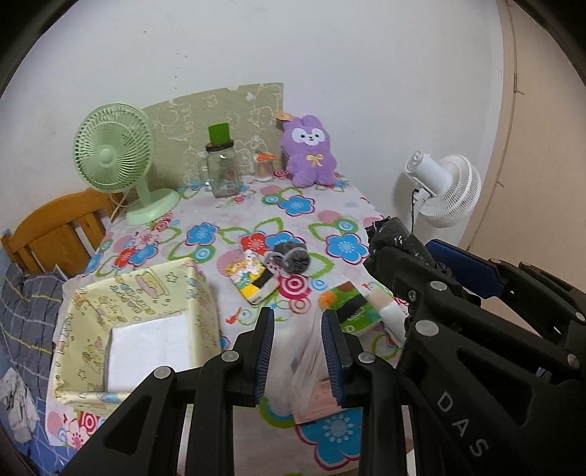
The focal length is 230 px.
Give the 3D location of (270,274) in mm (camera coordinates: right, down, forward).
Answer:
(-33, 25, 305)

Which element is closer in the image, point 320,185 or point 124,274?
point 124,274

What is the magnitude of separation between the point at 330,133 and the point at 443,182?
1.351 feet

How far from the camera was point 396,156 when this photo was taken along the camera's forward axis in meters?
0.733

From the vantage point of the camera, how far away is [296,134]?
1.784 feet

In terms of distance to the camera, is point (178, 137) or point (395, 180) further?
point (395, 180)

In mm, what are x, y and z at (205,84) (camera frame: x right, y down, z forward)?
(-247, -471, 450)

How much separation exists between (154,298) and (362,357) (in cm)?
27.2

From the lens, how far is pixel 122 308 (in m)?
0.238

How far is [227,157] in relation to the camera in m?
0.491

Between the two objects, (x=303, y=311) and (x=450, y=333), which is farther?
(x=303, y=311)

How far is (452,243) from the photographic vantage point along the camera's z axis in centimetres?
113.0

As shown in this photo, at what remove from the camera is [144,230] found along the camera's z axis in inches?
18.14

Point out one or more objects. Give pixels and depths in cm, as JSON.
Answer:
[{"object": "green cup", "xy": [218, 134], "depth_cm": 45.3}, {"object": "white fan", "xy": [443, 190], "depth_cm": 62.4}, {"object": "small colourful pack", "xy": [252, 280], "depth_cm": 30.6}, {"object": "pale yellow box", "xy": [146, 322], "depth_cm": 26.4}, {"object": "purple plush rabbit", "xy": [311, 150], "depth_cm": 54.2}, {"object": "small container", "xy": [264, 167], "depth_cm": 58.2}]

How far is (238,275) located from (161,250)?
212 millimetres

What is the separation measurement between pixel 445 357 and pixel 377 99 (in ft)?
2.608

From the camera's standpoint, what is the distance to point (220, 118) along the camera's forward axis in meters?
0.530

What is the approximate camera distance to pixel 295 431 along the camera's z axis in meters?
0.183
